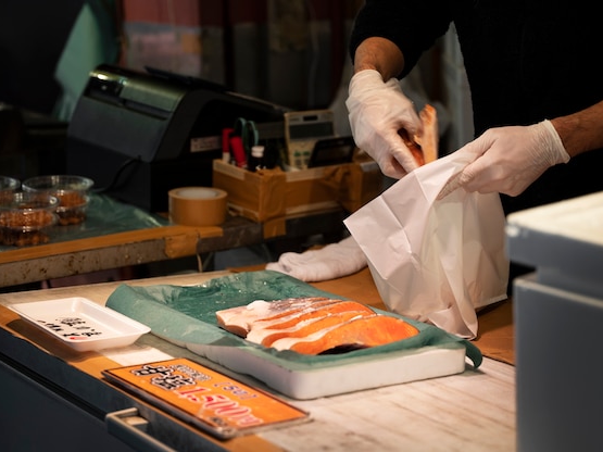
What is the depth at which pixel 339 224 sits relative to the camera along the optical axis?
3576 mm

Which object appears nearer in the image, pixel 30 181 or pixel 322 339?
pixel 322 339

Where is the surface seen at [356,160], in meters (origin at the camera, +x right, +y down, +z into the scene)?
(0.18, -0.22, 3.58)

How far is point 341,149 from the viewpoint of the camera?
11.5 feet

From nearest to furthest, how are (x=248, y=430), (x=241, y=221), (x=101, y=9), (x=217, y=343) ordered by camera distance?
(x=248, y=430) → (x=217, y=343) → (x=241, y=221) → (x=101, y=9)

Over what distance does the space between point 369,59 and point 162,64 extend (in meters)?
2.54

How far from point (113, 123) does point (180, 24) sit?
178cm

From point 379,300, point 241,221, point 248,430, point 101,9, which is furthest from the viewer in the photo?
point 101,9

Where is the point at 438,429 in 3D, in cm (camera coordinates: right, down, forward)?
(24, 35, 188)

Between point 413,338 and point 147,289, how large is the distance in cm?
73

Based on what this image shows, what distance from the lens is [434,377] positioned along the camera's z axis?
7.02 ft

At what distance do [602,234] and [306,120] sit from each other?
2079mm

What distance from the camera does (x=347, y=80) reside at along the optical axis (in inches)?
226

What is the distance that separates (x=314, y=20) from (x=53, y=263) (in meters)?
2.98

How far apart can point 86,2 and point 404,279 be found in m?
3.51

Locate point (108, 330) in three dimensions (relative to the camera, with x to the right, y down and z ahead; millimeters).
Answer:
(-410, 222, 2300)

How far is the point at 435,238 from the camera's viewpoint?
2.45 m

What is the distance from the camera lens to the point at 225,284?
2627 mm

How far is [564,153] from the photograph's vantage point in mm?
2458

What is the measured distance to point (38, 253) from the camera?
3.03 meters

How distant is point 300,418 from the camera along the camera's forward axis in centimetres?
187

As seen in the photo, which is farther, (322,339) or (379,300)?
(379,300)
